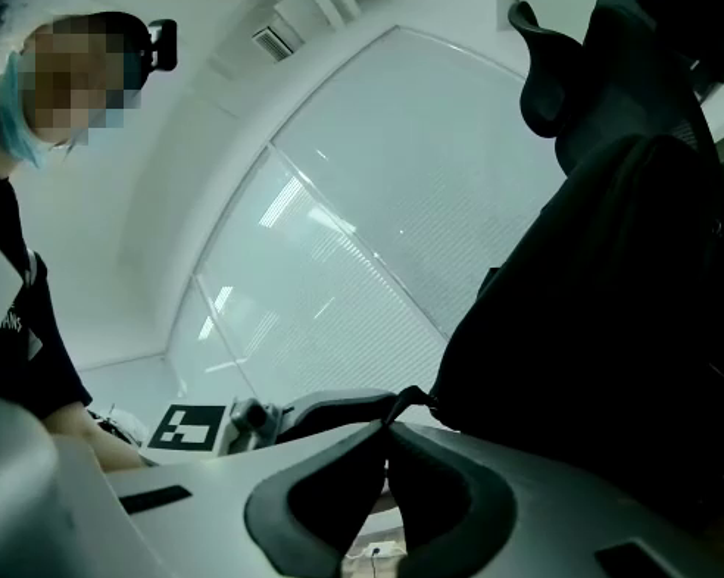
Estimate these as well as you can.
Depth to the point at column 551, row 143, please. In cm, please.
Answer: About 71.4 centimetres from the camera.
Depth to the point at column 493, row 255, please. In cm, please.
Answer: About 83.1 centimetres from the camera.
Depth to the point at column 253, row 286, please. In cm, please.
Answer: About 140.8 centimetres from the camera.
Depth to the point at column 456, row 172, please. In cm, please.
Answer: About 90.1 centimetres from the camera.
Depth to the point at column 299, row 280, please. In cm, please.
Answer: About 124.1 centimetres from the camera.
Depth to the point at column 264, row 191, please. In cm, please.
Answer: About 140.2 centimetres from the camera.
